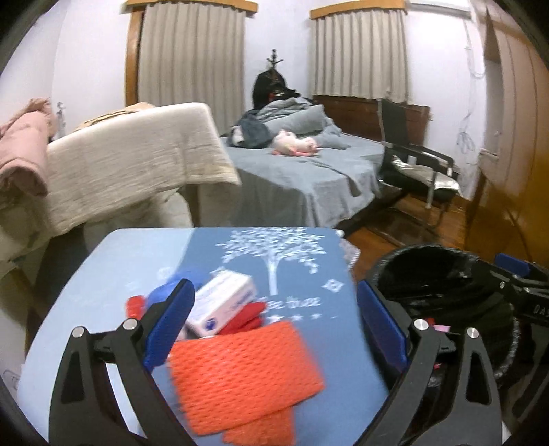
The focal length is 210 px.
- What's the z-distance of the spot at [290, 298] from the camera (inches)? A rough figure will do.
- approximately 12 inches
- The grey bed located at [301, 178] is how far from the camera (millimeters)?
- approximately 916 millimeters
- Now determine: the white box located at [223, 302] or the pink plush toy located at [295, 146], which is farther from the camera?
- the pink plush toy
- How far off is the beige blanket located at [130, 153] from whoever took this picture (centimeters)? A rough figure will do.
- approximately 48 centimeters
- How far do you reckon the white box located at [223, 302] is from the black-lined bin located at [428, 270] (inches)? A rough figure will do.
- approximately 17 inches
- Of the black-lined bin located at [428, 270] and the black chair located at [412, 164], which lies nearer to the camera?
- the black-lined bin
